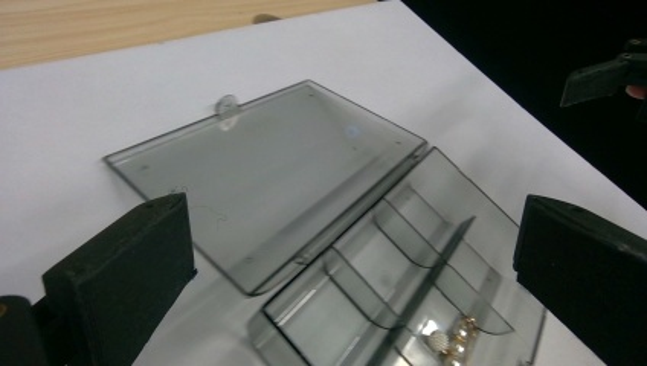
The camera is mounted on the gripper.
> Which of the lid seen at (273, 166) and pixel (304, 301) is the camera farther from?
lid seen at (273, 166)
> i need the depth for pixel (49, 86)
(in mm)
202
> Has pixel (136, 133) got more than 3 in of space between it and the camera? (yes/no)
Yes.
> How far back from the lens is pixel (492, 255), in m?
0.28
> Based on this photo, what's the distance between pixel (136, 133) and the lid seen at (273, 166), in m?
0.09
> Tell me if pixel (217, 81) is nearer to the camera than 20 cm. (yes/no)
No.
